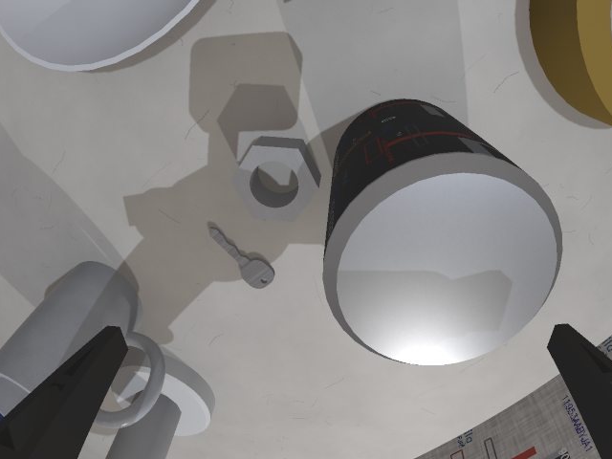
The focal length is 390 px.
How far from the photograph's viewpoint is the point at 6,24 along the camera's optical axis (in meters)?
0.155

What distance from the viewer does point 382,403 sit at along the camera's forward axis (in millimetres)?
288

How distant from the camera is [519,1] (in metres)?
0.156

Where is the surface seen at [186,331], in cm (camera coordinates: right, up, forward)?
(-8.7, -7.3, 27.1)

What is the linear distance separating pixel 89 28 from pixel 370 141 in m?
0.163

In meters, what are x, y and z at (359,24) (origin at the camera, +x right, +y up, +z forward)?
(0.024, 0.100, 0.173)

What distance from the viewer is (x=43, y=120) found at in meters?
0.209

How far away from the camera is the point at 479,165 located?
9.1 cm

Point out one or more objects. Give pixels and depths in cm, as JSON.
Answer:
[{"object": "key", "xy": [249, 266], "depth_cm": 23.6}, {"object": "can", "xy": [433, 238], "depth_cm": 9.9}, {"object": "mug", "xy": [66, 332], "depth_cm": 19.3}]

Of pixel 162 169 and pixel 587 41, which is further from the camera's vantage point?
pixel 162 169

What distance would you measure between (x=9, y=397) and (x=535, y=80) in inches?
14.12

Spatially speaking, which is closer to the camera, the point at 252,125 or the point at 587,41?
the point at 587,41

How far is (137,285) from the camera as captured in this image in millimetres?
257

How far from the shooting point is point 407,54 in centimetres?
17.7

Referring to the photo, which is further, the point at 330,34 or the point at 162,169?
the point at 162,169

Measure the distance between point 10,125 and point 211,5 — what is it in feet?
0.537

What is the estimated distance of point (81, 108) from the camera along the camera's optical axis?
0.204 meters

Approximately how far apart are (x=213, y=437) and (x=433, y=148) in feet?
1.125
